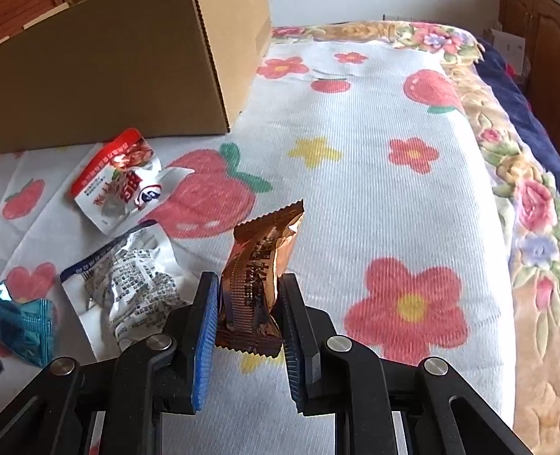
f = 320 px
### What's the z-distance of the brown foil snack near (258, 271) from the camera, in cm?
11.4 cm

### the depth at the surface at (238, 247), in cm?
12.5 cm

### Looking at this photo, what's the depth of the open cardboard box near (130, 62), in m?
0.178 m

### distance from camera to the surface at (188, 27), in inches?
6.2 in

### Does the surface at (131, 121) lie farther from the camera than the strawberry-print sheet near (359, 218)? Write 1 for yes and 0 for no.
1

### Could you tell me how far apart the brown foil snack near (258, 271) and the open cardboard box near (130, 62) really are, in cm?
16.8 cm

